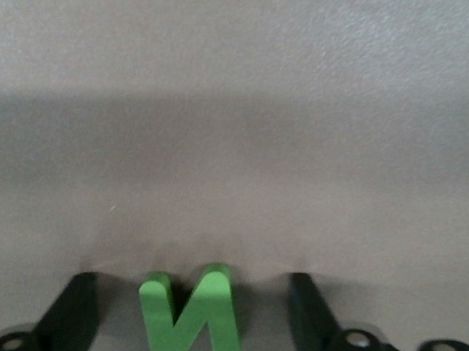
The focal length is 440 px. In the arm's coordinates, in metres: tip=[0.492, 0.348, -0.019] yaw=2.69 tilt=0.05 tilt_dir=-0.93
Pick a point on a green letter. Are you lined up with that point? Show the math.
Green letter: at (172, 334)
Spot straight below the gripper: (193, 288)
Gap right in the picture ≈ -0.005 m
Gap up in the picture ≈ -0.005 m
Picture right, in the arm's axes = (cos(yaw), sin(yaw)) = (cos(2.69), sin(2.69)) = (-0.900, 0.436)
Picture up, in the arm's axes = (-sin(yaw), cos(yaw)) = (-0.436, -0.900)
Move = gap right × picture right + gap up × picture up = -0.005 × (-0.900, 0.436) + (-0.005) × (-0.436, -0.900) = (0.007, 0.002) m
Goal = tip + move = (0.492, 0.348) + (0.007, 0.002) = (0.499, 0.350) m
Distance to move = √(0.007² + 0.002²) = 0.007 m
Lined up (within 0.02 m)? 0.007 < 0.02, so yes
